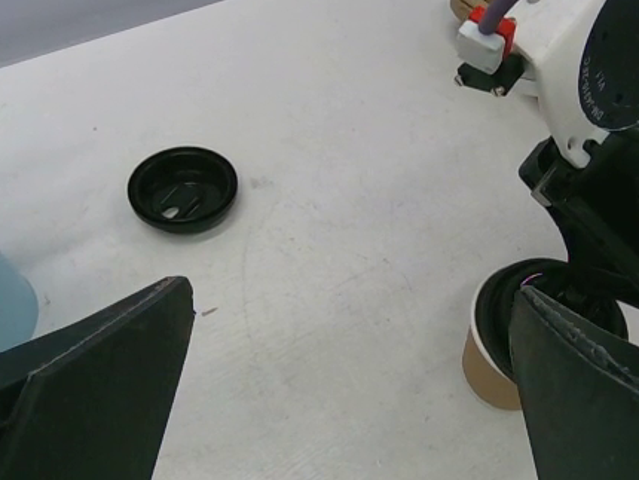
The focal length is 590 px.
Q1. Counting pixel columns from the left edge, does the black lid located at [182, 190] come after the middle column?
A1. No

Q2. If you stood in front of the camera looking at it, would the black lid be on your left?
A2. No

